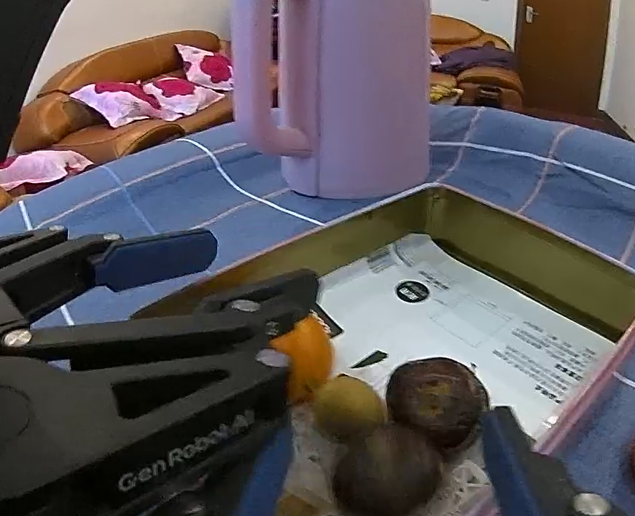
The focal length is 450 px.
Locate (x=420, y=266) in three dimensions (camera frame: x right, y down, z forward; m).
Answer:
(0.061, 0.005, 0.262)

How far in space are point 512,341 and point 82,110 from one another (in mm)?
2426

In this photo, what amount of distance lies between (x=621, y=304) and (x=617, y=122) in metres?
3.910

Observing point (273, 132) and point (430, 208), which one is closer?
point (430, 208)

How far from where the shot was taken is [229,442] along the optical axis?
0.081 metres

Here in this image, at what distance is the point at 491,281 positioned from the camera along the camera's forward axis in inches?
9.66

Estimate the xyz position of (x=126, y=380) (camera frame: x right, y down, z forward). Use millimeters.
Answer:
(-37, 22, 77)

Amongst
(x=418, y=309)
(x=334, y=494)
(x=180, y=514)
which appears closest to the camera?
(x=180, y=514)

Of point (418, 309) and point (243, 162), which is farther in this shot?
point (243, 162)

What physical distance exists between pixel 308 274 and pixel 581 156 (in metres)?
0.281

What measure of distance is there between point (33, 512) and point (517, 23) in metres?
4.314

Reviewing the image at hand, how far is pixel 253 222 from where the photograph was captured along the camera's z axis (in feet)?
1.111

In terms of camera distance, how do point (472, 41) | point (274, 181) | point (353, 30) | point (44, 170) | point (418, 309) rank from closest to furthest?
point (418, 309), point (353, 30), point (274, 181), point (44, 170), point (472, 41)

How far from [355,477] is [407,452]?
0.019 m

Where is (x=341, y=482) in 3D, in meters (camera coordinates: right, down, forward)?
(0.006, 0.073, 0.133)

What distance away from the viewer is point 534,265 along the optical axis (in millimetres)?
224

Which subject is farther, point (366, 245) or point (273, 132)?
point (273, 132)

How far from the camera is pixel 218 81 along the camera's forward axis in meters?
2.770

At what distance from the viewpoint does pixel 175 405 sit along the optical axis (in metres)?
0.074

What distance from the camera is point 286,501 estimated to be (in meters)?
0.147

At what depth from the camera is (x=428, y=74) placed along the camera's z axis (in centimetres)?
34.9

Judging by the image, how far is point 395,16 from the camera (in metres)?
0.296

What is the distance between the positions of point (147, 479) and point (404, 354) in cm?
15.8
